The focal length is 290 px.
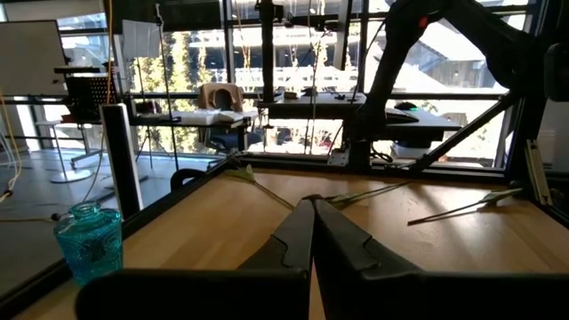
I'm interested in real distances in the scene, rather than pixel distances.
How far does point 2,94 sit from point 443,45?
509.9cm

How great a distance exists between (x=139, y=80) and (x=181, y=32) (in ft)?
2.509

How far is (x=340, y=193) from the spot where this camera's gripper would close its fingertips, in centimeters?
54.6

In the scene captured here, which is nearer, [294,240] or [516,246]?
[294,240]

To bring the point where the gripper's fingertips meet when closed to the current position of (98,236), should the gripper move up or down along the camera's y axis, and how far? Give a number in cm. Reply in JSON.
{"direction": "down", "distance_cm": 7.1}

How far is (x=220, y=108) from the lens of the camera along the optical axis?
3268mm

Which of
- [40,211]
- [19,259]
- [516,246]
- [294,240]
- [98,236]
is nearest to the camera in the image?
[294,240]

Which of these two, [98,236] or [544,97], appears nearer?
[98,236]

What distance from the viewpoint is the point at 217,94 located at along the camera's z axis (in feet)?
10.697

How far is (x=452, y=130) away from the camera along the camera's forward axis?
3.630 feet

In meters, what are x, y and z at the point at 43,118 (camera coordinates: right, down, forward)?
(-3.165, -0.570, 3.689)

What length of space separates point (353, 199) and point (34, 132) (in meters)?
4.675

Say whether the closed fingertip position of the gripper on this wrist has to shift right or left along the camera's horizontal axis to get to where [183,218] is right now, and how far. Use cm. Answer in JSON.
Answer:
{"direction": "left", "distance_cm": 20.3}

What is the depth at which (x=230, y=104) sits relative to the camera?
10.957ft

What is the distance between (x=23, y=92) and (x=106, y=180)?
1583mm

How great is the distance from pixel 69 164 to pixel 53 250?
2.069m

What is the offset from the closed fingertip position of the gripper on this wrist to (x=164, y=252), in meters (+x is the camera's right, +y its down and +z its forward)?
(-0.196, 0.116, 0.323)

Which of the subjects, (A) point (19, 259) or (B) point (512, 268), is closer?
(B) point (512, 268)

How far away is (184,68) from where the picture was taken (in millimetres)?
3511

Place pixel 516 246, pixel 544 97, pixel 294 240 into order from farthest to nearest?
pixel 544 97, pixel 516 246, pixel 294 240

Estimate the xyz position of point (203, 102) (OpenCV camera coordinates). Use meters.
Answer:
(-0.942, -0.672, 3.219)

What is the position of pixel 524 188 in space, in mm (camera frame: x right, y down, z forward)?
(515, 55, 617)

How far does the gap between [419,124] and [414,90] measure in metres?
2.230

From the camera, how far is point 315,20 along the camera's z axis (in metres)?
1.221

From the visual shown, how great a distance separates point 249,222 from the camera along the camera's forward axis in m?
0.514

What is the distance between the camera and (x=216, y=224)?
51.2cm

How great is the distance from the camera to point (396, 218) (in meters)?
0.530
